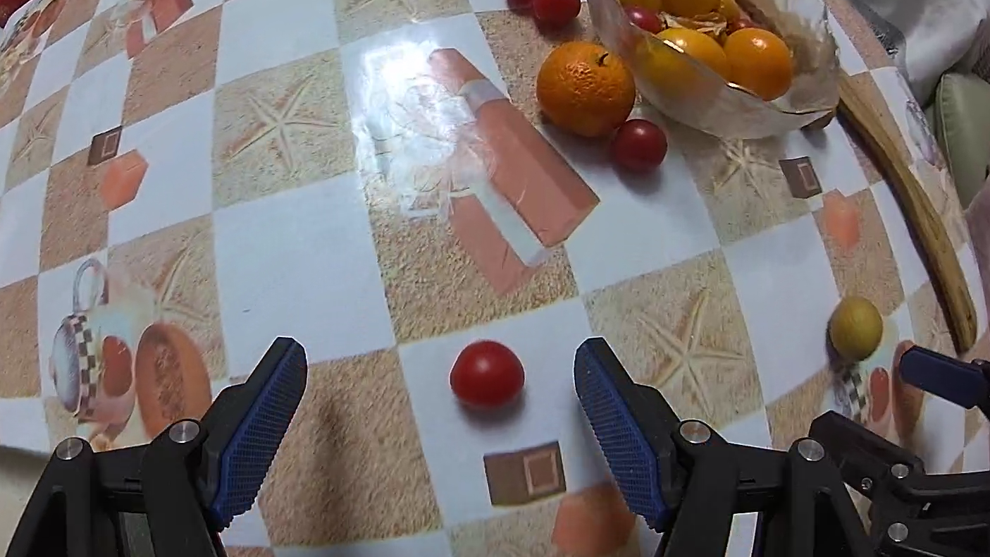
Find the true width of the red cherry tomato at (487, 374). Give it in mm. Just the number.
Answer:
22
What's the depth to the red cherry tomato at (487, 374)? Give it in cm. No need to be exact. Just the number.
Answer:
12
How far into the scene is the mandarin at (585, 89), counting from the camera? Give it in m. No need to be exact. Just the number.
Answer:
0.14
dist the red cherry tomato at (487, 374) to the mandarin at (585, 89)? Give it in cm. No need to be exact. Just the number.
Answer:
10
